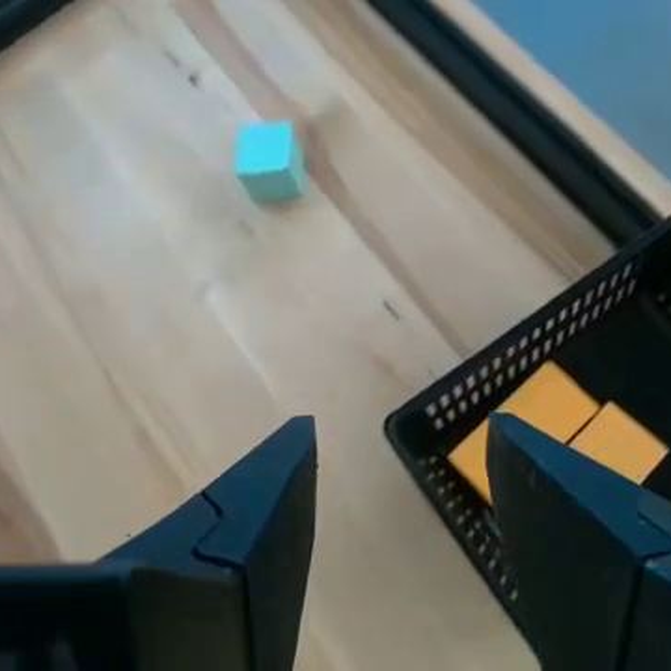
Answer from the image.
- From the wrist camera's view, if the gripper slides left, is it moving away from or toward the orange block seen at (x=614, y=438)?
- Away from.
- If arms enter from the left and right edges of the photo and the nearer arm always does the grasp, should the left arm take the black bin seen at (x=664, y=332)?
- No.
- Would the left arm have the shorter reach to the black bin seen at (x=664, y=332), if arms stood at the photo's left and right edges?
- No.
